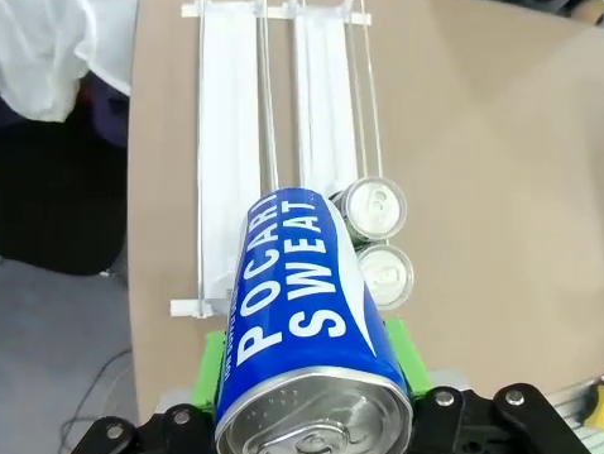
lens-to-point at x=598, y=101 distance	63 centimetres.
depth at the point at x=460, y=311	54 centimetres.
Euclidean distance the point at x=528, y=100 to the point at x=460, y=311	32 centimetres.
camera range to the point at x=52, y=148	94 centimetres.
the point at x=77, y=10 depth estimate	69 centimetres.
